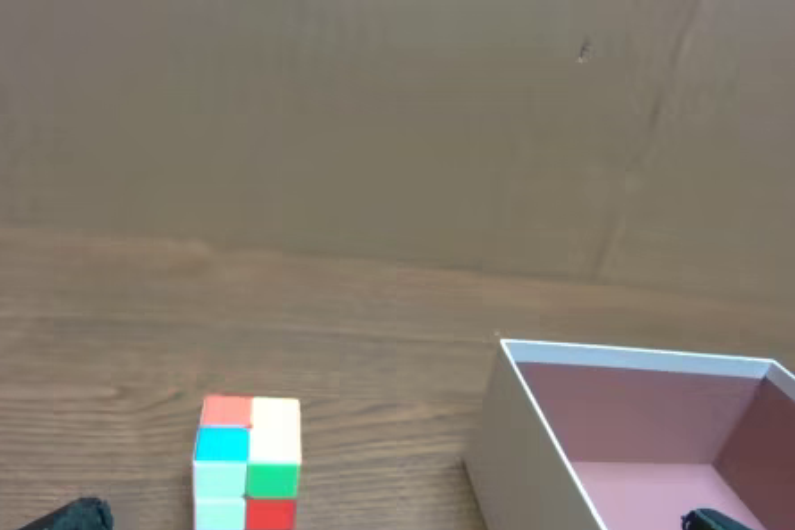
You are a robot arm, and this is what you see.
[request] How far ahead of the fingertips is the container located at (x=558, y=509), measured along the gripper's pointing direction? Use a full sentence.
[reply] In the pointing direction, the distance still to close between the jaws and the container located at (x=558, y=509) is 11.5 centimetres.
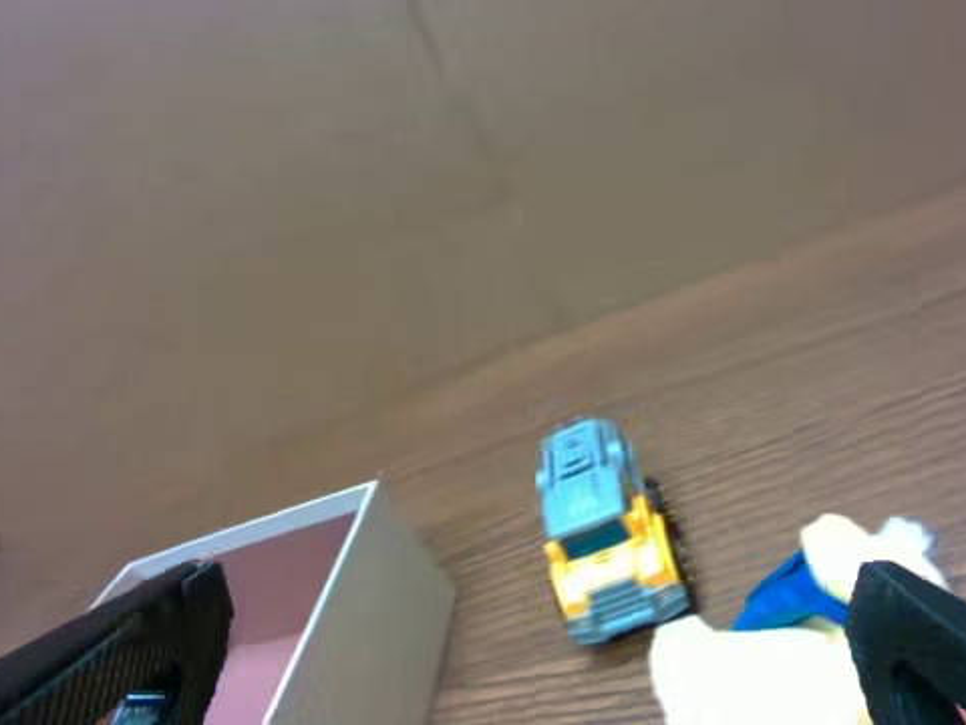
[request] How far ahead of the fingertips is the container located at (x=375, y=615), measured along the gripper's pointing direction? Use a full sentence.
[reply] In the pointing direction, the distance still to close between the jaws and the container located at (x=375, y=615) is 15.7 centimetres.
